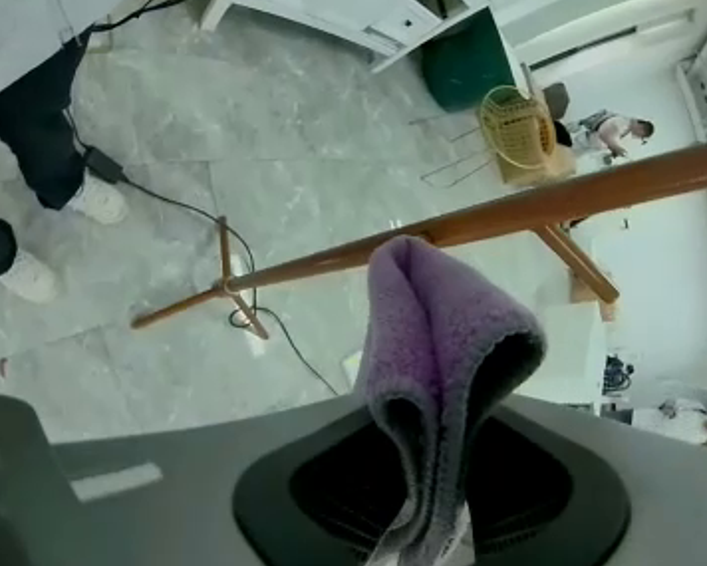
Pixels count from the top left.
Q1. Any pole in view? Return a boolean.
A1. True

